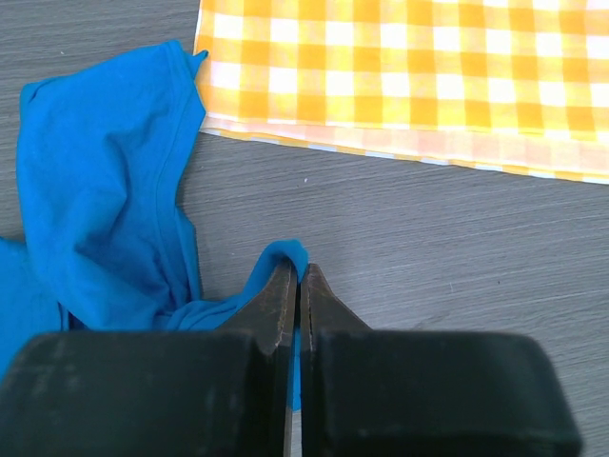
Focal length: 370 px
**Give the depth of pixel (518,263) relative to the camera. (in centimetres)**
33.7 cm

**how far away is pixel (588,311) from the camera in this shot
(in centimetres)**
33.5 cm

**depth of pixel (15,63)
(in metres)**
0.332 m

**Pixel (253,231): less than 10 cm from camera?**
no

